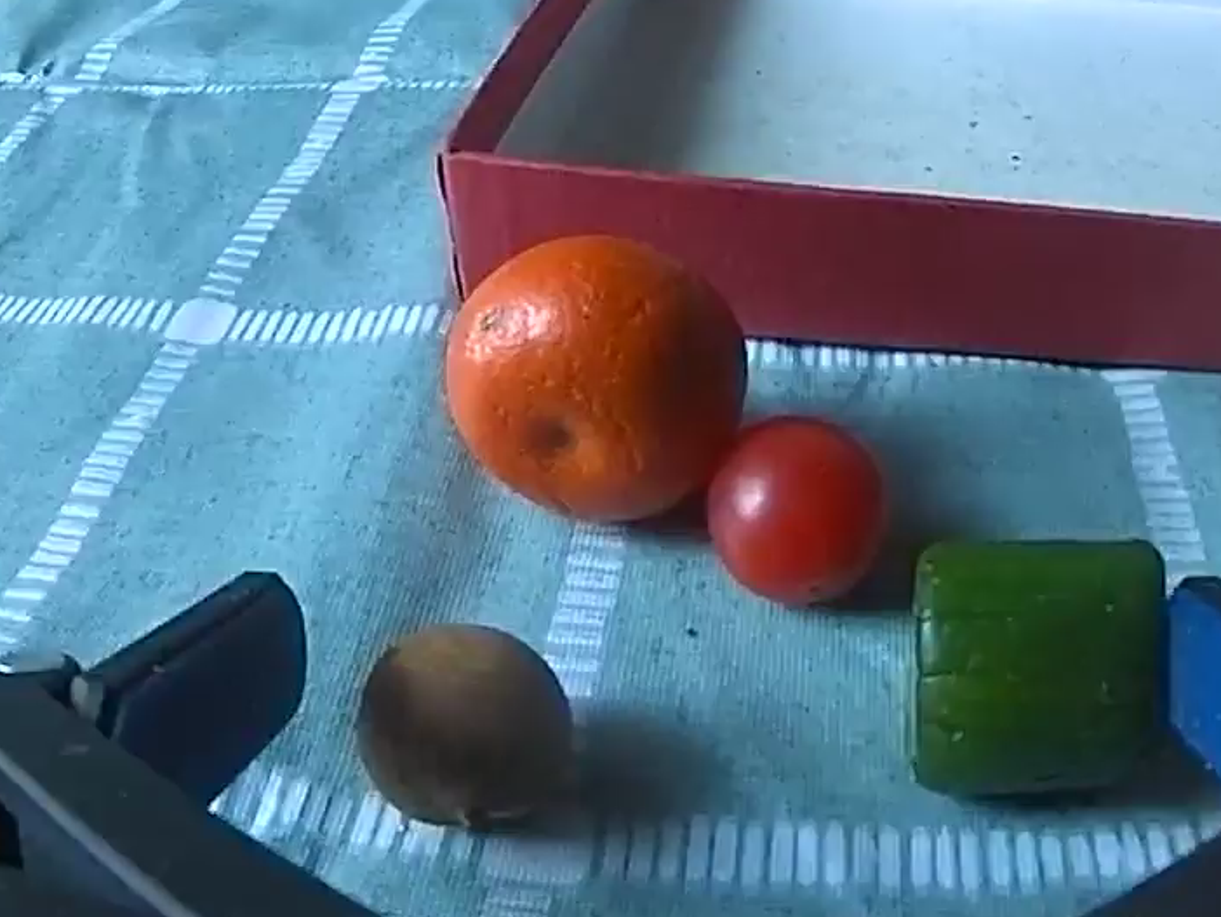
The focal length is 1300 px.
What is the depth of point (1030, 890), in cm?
14.1
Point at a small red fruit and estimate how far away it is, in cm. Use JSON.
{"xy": [793, 507], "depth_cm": 17.6}
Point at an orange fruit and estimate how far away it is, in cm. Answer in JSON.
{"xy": [592, 366], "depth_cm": 17.9}
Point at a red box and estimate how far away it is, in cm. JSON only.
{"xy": [948, 113], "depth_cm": 30.8}
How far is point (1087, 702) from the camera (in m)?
0.14
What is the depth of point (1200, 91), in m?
0.32
